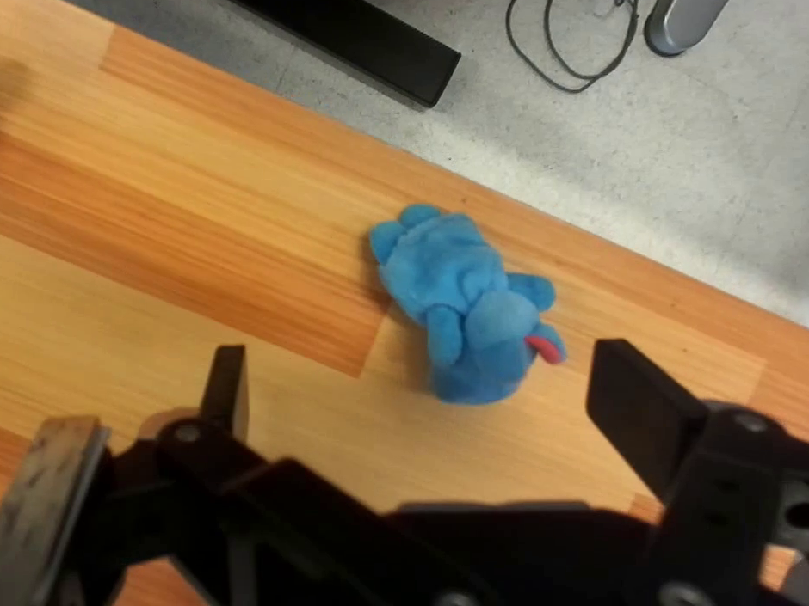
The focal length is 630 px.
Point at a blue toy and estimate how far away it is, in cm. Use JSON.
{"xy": [457, 288], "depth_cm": 20.1}
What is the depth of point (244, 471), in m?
0.097
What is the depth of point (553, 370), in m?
0.226
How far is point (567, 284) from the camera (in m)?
0.224
